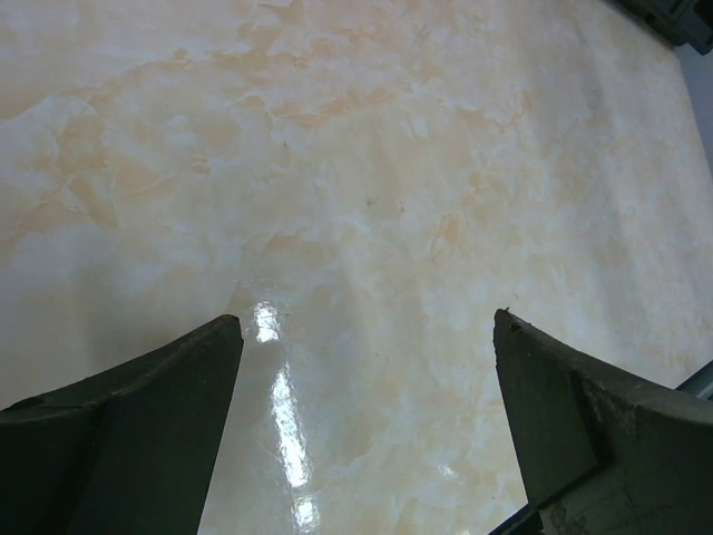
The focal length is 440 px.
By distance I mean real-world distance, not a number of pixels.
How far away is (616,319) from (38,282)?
0.40 meters

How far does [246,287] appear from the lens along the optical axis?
0.627 feet

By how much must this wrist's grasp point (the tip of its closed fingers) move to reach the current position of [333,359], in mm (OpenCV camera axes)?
(-15, 25, 60)

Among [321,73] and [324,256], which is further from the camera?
[321,73]

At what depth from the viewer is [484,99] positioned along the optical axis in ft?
1.05

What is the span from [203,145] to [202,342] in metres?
0.11

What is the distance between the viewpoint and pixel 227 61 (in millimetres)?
206

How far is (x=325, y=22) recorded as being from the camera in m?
0.25

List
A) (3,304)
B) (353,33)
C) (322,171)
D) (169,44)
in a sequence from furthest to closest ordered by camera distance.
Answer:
(353,33), (322,171), (169,44), (3,304)

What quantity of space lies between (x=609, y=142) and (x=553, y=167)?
0.407 feet

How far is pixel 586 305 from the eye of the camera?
349 mm

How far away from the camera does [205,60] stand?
200 millimetres

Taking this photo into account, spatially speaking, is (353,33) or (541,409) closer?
(541,409)

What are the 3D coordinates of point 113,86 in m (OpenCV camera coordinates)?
(-0.101, -0.074, 0.174)

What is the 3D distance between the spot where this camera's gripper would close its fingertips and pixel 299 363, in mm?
63

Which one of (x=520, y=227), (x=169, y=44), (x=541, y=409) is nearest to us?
(x=541, y=409)

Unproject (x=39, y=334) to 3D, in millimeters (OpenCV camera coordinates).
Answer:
(-110, 23, 146)

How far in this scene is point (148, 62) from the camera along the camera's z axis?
7.24 inches

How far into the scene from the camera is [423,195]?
26.6 centimetres

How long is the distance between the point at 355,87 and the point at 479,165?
106mm

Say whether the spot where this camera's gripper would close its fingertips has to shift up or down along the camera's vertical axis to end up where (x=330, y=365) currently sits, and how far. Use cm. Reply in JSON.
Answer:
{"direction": "down", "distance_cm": 2.7}

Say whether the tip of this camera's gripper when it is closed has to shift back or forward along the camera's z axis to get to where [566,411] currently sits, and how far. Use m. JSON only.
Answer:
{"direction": "back", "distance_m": 0.058}

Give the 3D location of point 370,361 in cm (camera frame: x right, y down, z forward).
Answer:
(0.4, 4.7, 22.1)

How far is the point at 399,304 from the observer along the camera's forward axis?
239mm

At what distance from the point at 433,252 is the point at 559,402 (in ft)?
0.56

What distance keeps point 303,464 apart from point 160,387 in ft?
0.39

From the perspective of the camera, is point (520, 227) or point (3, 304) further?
point (520, 227)
